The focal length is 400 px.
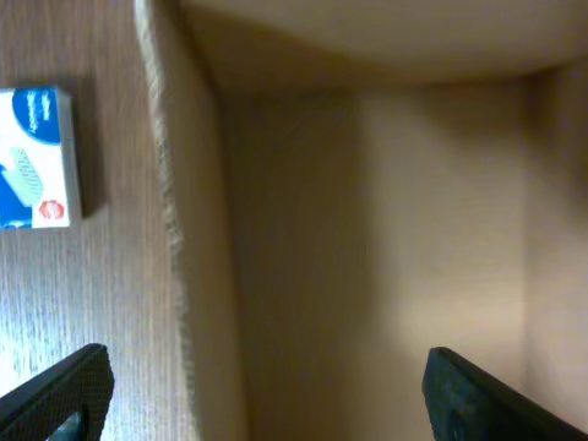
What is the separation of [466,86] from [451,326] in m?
0.105

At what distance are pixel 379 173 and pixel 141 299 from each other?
11.5 centimetres

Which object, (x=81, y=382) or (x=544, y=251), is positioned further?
(x=544, y=251)

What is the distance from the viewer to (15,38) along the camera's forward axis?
0.491 ft

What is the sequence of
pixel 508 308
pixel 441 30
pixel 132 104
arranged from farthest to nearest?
1. pixel 508 308
2. pixel 132 104
3. pixel 441 30

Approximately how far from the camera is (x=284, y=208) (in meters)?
0.169

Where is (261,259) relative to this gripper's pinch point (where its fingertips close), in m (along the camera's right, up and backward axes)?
(-0.008, 0.018, -0.076)

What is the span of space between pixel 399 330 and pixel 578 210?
84 mm

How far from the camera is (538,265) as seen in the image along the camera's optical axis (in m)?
0.175

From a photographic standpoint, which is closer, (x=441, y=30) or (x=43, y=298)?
(x=441, y=30)

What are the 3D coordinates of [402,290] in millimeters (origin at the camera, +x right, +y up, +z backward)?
(48, -31, -179)

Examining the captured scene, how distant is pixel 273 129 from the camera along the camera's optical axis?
0.164 metres

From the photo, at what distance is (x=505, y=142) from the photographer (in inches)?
6.89

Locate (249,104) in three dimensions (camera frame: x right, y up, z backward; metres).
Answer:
(-0.018, 0.047, -0.162)

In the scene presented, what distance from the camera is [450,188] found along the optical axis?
175 millimetres

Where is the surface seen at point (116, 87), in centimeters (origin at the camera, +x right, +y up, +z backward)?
(-7.2, 5.4, -15.6)

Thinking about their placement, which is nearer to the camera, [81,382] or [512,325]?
[81,382]

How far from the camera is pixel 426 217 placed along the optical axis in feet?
0.577

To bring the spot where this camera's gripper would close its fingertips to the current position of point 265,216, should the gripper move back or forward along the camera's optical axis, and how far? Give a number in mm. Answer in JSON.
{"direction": "forward", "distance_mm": 74}

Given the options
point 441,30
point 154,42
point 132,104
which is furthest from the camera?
point 132,104

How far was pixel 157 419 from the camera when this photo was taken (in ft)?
0.574

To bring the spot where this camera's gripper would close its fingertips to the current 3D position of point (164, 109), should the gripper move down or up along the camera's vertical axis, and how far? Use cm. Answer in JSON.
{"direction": "up", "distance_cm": 5.3}

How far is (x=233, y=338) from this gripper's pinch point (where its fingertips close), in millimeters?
61

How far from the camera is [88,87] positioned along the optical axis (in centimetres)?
15.5

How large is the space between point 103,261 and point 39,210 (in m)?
0.033

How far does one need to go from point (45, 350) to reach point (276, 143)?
0.440ft

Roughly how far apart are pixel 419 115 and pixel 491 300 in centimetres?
8.9
